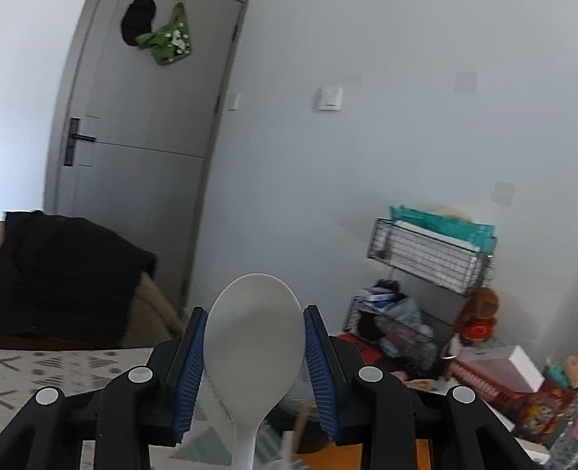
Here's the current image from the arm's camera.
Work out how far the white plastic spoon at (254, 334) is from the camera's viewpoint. ~4.5 inches.
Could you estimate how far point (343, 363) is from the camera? ~3.4 inches.
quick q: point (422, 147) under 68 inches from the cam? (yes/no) Yes.
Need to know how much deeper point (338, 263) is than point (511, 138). ~16.1 inches.
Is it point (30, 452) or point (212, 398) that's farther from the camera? Point (212, 398).
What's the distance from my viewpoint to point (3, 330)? ~13.6 inches.
